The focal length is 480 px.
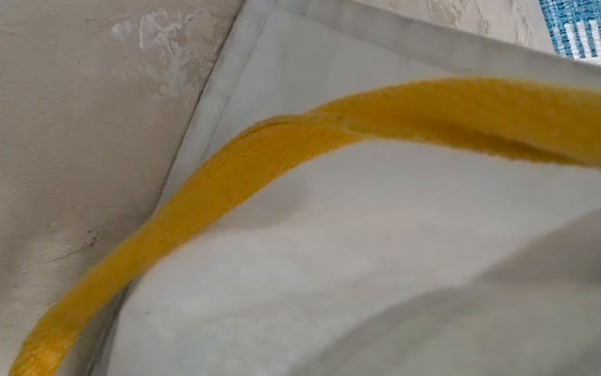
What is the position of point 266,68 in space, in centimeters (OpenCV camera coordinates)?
(-1.8, -5.4, 23.7)

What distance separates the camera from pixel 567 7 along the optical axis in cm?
64.1

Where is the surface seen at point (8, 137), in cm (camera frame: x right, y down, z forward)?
(-11.0, -1.8, 17.3)

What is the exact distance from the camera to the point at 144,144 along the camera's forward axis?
21.5 cm

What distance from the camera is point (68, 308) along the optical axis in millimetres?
178

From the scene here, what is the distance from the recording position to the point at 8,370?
17.9 centimetres

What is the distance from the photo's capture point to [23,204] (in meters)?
0.178

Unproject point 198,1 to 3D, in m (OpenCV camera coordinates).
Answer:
(-0.050, -0.083, 0.230)

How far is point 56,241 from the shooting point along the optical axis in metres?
0.189

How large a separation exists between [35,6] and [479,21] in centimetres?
38.3

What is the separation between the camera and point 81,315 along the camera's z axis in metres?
0.180

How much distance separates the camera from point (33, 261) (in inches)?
7.21

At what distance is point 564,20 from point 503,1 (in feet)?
0.732

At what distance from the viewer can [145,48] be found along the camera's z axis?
21.1 centimetres
